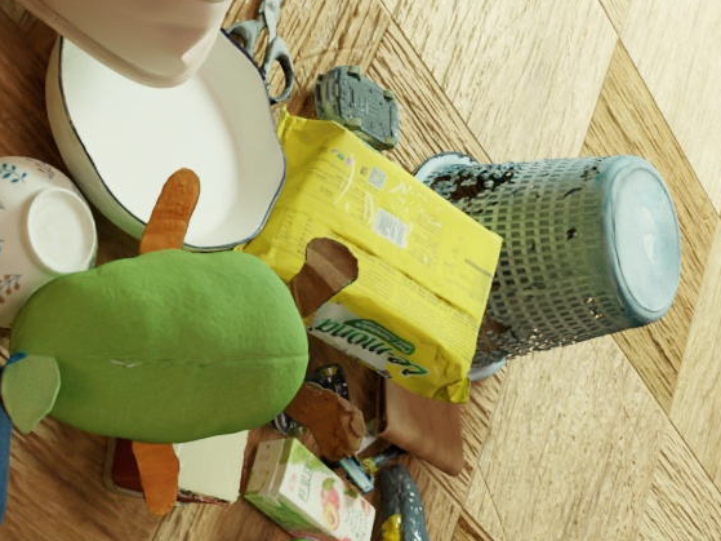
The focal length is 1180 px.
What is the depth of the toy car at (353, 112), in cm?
104.1
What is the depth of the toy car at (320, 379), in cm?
96.7
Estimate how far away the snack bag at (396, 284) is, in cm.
95.5
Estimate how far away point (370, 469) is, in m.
1.009
